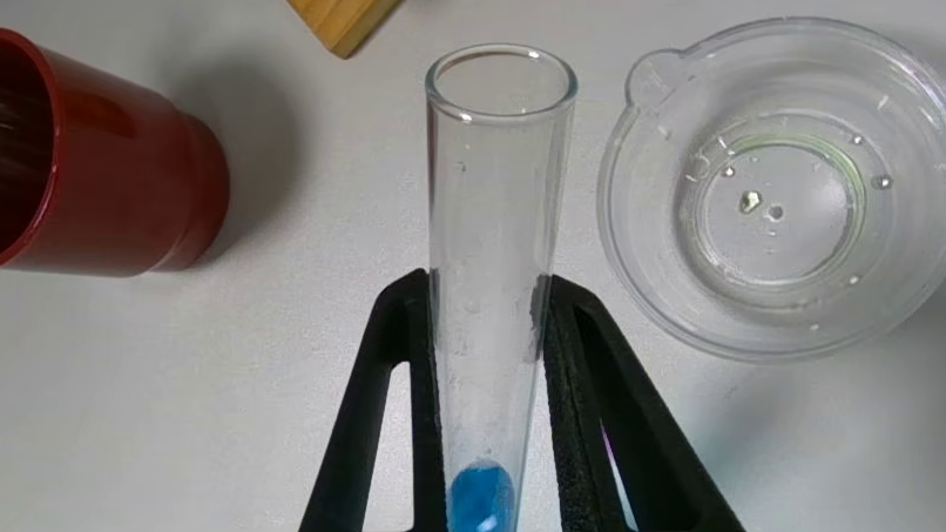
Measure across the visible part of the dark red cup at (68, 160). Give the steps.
Real size ≈ 7.3 cm
Edges: (64, 271), (73, 60)
Size in pixels = √((73 − 64)² + (271 − 60)²) = 211 px
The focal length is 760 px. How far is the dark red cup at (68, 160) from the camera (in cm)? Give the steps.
Distance = focal length × real size / size in pixels = 760 × 7.3 / 211 = 26.3 cm
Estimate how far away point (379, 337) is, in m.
0.12
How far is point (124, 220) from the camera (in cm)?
27.3
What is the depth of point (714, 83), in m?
0.24
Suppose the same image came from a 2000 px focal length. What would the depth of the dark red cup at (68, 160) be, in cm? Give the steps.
Distance = focal length × real size / size in pixels = 2000 × 7.3 / 211 = 69.2 cm
